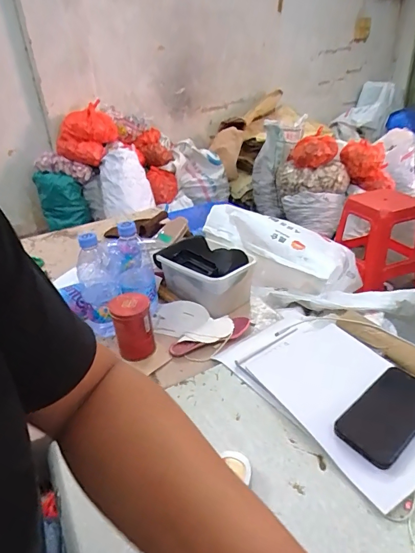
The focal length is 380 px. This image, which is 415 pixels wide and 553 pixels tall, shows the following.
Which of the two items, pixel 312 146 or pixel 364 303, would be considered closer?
pixel 364 303

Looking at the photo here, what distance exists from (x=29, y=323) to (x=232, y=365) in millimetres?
390

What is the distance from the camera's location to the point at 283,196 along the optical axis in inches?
112.20

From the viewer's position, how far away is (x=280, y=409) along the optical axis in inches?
20.77

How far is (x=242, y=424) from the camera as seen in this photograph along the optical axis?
517mm

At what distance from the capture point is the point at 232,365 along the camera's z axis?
1.987 ft

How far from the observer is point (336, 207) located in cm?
253.9

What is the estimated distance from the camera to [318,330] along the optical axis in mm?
656

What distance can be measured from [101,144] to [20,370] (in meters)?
2.62

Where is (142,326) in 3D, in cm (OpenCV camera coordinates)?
(-10.8, 8.3, 63.5)

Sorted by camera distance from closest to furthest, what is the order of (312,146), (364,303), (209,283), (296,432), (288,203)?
(296,432)
(209,283)
(364,303)
(312,146)
(288,203)

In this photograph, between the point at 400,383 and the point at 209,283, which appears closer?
the point at 400,383

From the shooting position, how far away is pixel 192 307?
76.1cm

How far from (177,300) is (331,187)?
2147mm

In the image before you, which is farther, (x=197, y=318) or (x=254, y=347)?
(x=197, y=318)

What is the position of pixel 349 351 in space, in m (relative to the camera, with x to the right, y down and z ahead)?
(0.222, 0.117, 0.597)

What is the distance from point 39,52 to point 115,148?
71.0cm

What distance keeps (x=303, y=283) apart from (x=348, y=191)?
184.1cm

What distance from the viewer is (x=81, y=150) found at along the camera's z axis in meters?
2.57

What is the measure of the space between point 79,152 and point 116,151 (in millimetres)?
247

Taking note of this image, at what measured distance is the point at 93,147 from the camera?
2.61m

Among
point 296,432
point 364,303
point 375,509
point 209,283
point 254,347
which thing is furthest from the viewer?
point 364,303

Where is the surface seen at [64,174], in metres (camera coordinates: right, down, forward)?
(-0.972, -0.694, 2.603)
